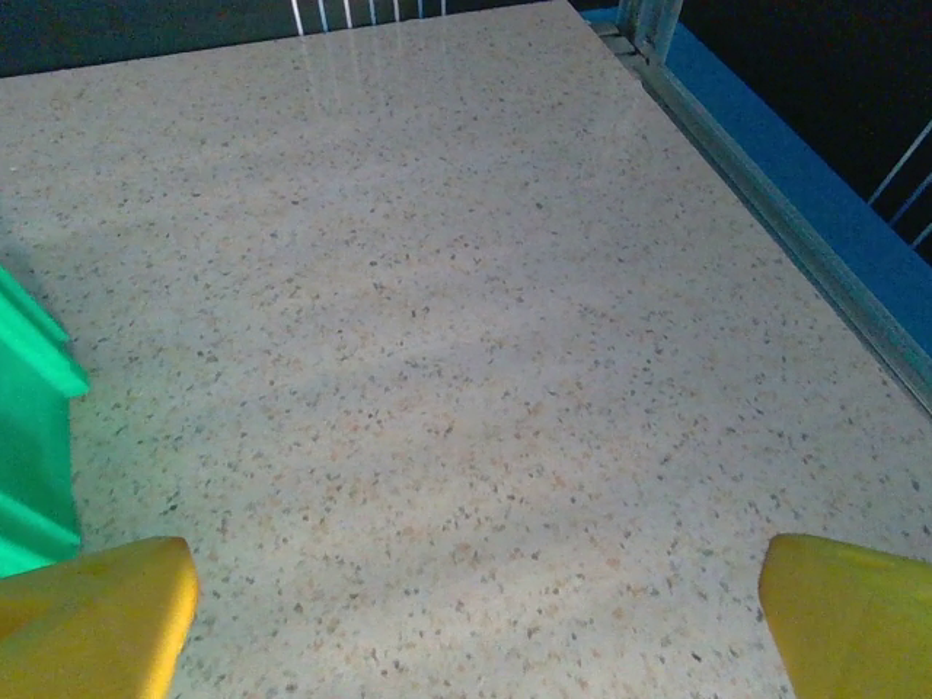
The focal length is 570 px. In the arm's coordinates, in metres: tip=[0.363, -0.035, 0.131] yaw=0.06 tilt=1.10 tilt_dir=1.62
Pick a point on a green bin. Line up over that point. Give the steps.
Green bin: pixel (40, 535)
Going straight down, the gripper lands at: (468, 673)
Gap right in the picture ≈ -0.129 m
Gap up in the picture ≈ 0.030 m
Picture right, in the arm's axes = (cos(yaw), sin(yaw)) = (cos(0.06), sin(0.06)) = (0.998, 0.060)
Picture up, in the arm's axes = (-sin(yaw), cos(yaw)) = (-0.060, 0.998)
Move = gap right * picture right + gap up * picture up = -0.129 * (0.998, 0.060) + 0.030 * (-0.060, 0.998) = (-0.131, 0.022) m
Target = tip + move = (0.363, -0.035) + (-0.131, 0.022) = (0.232, -0.013) m
Distance to move = sqrt((-0.131)^2 + 0.022^2) = 0.133 m
Lined up to begin with (within 0.02 m)? 0.133 >= 0.02, so no
